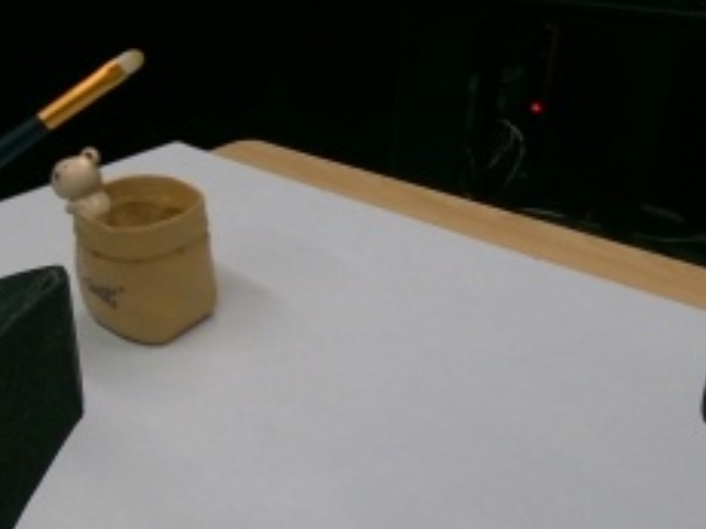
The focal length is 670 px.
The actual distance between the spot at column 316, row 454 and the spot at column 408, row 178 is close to 53.7 in.
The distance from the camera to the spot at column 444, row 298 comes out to 16.7 in.
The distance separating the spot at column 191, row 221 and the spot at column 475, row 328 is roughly 6.9 in.
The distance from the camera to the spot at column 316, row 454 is 12.0 in.
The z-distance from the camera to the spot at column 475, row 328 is 15.5 in.
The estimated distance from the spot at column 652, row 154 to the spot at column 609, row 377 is 54.2 in.
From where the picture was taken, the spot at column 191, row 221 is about 14.2 in away.
